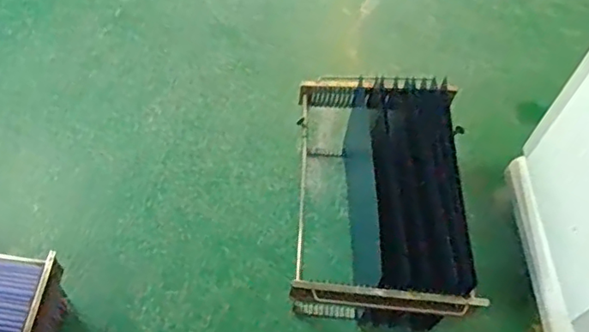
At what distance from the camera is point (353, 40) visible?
237.7 cm

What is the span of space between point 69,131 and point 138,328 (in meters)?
0.82

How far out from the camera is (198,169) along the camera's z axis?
5.908ft

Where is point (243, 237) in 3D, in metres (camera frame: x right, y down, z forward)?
(-0.159, 0.219, 1.657)

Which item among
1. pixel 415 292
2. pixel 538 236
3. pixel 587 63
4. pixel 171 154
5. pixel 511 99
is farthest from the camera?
pixel 511 99

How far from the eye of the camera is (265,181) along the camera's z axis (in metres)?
1.78

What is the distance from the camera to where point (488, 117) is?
217.4 centimetres

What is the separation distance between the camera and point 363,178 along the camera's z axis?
181.5 centimetres

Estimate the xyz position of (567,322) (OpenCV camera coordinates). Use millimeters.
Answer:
(665, 398, 1477)

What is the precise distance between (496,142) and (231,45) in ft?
3.44

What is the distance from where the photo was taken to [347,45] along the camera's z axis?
2.36 m

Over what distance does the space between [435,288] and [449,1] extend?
1.66 metres

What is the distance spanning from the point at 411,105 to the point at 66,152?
112.4 cm

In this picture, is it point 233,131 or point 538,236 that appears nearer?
point 538,236

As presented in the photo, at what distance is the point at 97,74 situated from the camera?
207.1cm

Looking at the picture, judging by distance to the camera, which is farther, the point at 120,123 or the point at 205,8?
the point at 205,8

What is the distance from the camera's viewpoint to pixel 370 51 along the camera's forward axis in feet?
7.76

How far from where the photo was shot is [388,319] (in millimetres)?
1496

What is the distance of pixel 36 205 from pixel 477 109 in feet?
5.45

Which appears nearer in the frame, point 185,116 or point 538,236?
point 538,236

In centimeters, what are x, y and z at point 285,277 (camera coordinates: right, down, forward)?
(-3.1, 32.4, 157.2)

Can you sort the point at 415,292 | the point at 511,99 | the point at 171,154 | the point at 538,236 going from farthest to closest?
1. the point at 511,99
2. the point at 171,154
3. the point at 538,236
4. the point at 415,292

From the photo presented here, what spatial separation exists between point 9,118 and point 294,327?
1.27m
